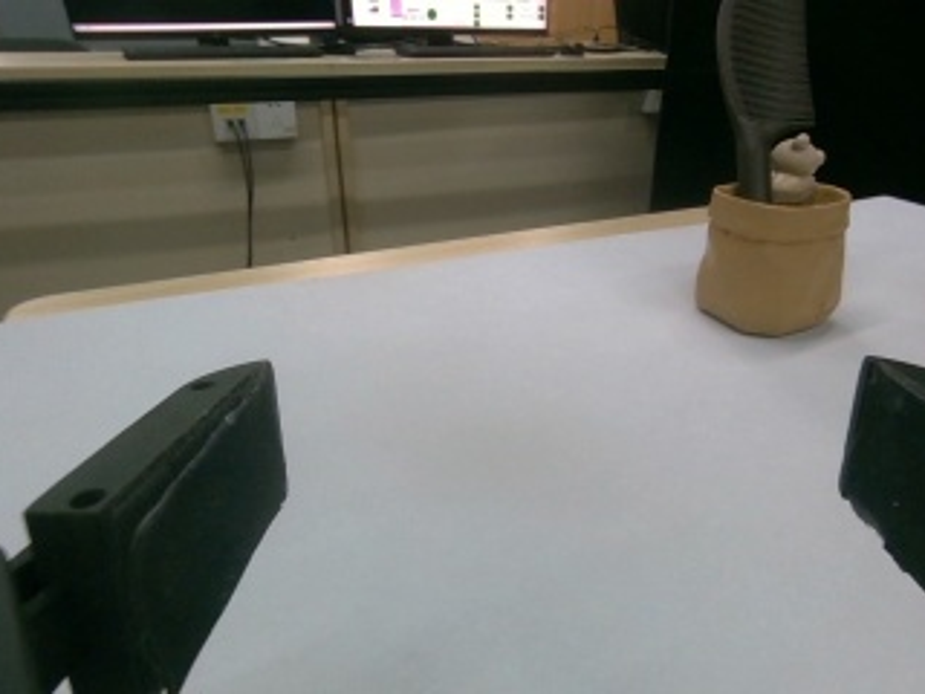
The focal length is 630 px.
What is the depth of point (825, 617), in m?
0.20
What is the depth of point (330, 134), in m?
1.40
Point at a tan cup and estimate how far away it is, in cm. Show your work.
Pixel: (770, 273)
Endpoints: (703, 260), (842, 260)
Size in pixels = 842 - 703 = 139 px
Physical size ≈ 7.6 cm
Distance from the camera = focal length · physical size / size in pixels = 630 · 7.6 / 139 = 34.4 cm
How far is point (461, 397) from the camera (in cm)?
30.6
